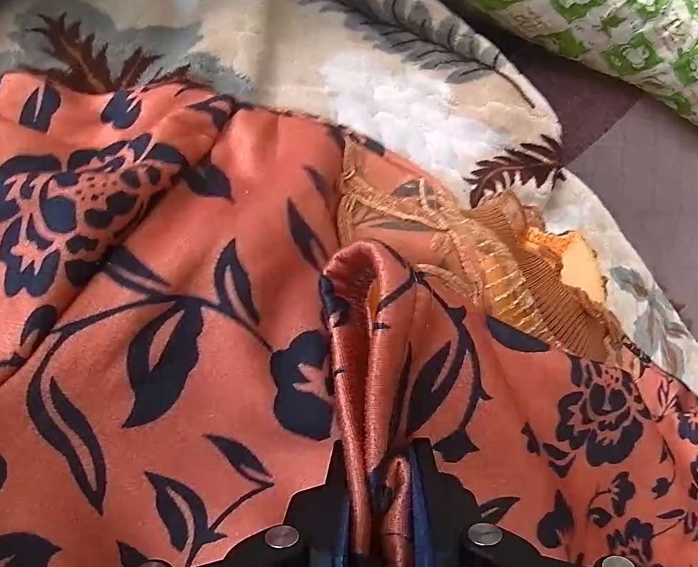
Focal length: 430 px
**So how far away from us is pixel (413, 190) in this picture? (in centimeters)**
about 19.8 cm

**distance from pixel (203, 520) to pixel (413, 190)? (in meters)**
about 0.158 m

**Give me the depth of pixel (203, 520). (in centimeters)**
about 9.7 cm

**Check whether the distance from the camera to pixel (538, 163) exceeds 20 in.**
no

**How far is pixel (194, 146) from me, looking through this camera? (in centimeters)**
about 14.2 cm

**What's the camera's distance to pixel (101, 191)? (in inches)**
about 4.4 in

